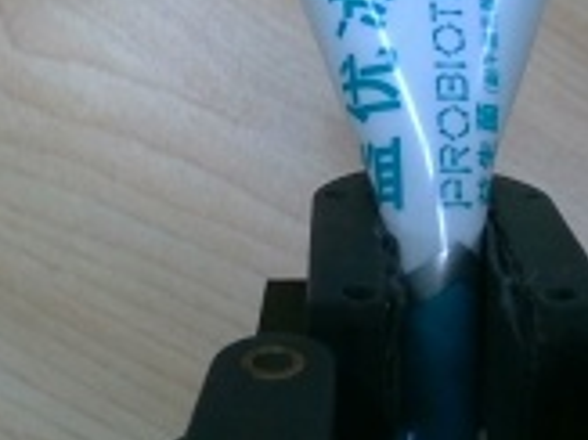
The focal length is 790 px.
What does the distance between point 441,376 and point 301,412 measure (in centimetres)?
3.1

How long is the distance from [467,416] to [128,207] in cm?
11.5

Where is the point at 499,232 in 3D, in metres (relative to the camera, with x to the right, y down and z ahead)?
(0.024, 0.001, 0.090)

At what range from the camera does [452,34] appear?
84 mm

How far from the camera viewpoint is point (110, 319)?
0.606ft

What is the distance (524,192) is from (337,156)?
0.282 ft

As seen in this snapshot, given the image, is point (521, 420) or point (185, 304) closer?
point (521, 420)

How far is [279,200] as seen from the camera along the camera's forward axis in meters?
0.183

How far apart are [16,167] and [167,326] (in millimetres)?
53

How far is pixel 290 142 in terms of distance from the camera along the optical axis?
185 mm

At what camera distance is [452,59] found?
84mm

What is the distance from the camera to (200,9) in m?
0.190

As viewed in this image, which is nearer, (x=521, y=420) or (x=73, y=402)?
(x=521, y=420)

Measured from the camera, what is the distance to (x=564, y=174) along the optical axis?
0.580 ft

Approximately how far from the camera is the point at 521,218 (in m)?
0.091

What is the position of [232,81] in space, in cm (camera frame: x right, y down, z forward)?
(-1.4, -3.3, 18.8)

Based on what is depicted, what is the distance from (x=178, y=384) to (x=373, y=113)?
0.367 feet

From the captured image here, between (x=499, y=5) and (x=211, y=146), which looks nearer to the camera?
(x=499, y=5)

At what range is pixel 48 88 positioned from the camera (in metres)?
0.193

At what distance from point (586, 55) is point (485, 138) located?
0.352 ft

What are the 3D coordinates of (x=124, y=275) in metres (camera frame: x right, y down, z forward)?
(-0.039, 0.013, 0.185)
